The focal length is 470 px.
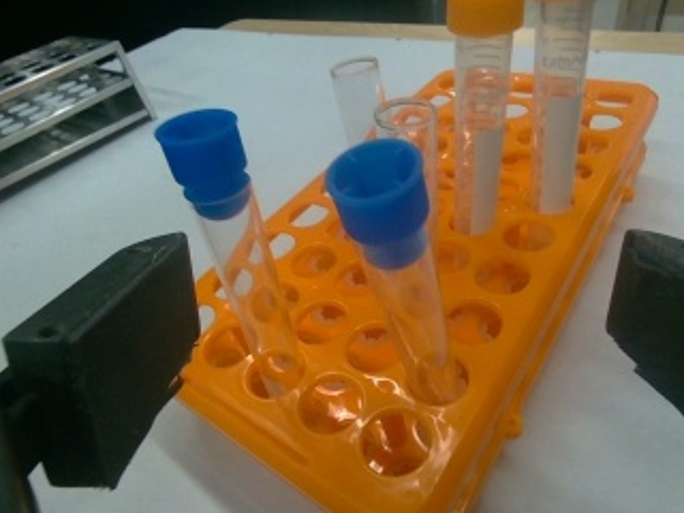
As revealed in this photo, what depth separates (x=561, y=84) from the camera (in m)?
0.146

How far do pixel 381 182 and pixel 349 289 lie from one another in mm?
93

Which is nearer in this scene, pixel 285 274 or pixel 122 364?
pixel 122 364

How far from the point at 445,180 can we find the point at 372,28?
48.0 cm

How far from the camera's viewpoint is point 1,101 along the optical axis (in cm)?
37.0

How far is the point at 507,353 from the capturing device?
0.133 m

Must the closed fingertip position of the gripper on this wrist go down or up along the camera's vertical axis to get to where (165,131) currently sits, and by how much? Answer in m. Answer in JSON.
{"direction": "up", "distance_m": 0.032}

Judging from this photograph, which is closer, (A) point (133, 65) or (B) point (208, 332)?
(B) point (208, 332)

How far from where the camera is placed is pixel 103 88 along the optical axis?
1.390 ft

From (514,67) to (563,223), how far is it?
0.880 feet

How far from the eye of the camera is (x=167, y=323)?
84 millimetres

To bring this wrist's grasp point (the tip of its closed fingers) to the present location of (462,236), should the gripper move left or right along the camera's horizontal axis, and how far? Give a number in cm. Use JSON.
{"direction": "right", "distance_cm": 3.0}

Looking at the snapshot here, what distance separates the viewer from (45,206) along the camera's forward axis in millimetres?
374

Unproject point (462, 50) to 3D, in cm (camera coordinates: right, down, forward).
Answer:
(3.5, -6.0, 13.3)

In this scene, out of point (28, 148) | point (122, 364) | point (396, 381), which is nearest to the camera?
point (122, 364)

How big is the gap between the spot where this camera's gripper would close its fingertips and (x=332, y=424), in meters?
0.050

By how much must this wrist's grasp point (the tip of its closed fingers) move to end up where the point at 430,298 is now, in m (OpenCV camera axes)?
(0.005, 0.003, -0.007)

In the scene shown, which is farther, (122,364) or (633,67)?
(633,67)

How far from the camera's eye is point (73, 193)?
380 millimetres

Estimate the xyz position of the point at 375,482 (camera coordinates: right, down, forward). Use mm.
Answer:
(8, 56, 114)

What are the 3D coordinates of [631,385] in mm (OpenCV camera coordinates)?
(109, 49, 168)

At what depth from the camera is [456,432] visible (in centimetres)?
12.0

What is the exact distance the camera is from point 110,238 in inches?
12.57

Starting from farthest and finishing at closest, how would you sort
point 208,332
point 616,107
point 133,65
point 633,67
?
point 133,65 > point 633,67 > point 616,107 > point 208,332

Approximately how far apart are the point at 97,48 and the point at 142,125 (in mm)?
74

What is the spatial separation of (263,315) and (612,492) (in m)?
0.126

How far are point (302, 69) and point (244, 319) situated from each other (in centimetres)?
41.4
